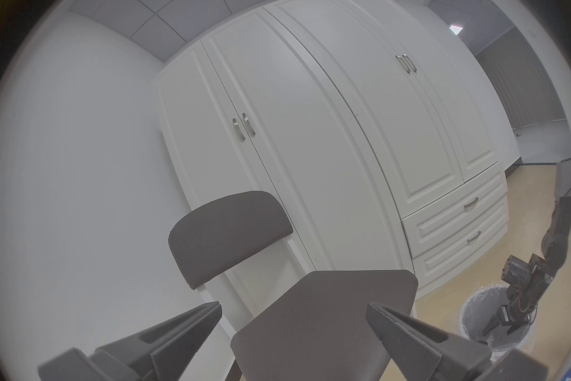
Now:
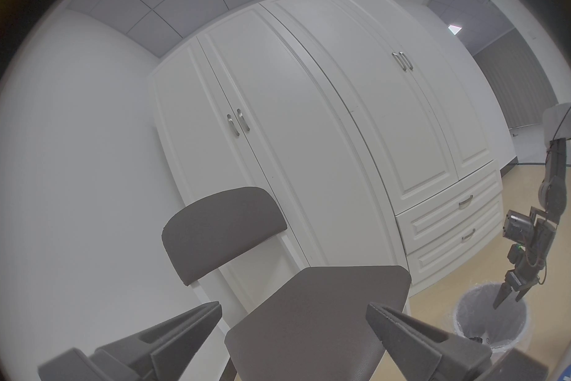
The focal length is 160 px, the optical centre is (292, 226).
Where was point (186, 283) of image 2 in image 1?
[192, 287]
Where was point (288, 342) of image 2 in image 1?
[294, 346]
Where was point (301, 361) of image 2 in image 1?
[309, 366]
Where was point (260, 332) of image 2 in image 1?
[267, 336]
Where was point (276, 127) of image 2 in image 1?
[281, 131]
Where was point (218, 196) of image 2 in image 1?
[224, 200]
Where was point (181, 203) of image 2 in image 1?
[187, 207]
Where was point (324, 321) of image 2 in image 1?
[331, 325]
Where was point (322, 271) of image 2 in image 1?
[328, 275]
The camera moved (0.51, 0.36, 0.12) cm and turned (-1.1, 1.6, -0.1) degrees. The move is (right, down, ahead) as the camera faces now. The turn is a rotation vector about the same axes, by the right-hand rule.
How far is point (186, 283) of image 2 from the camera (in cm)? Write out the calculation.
In image 1: (192, 287)
Lens distortion: too large to triangulate
Depth ≈ 36.9 cm
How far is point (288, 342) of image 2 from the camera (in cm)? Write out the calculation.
In image 1: (294, 346)
Lens distortion: too large to triangulate
Depth ≈ 26.7 cm
